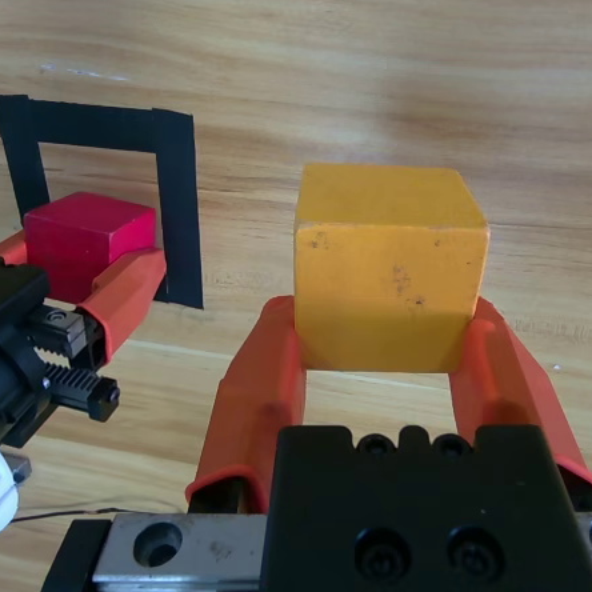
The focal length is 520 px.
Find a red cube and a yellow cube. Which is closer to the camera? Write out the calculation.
Red cube: at (78, 235), depth ≈ 22.1 cm
Yellow cube: at (391, 239), depth ≈ 11.6 cm
Depths: 11.6 < 22.1
Answer: yellow cube
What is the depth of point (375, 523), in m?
0.068
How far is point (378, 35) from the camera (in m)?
0.210
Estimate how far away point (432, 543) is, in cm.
6.5
